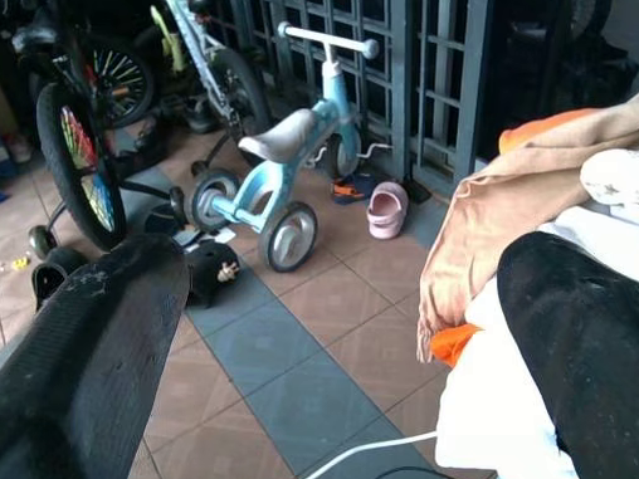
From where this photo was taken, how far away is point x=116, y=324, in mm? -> roughly 68 mm
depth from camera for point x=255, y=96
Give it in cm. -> roughly 131.1 cm
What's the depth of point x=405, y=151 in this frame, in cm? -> roughly 130.8 cm
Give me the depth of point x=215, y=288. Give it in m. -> roughly 1.165 m
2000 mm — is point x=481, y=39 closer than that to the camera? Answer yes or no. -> yes
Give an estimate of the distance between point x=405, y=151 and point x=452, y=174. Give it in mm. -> roughly 132 mm
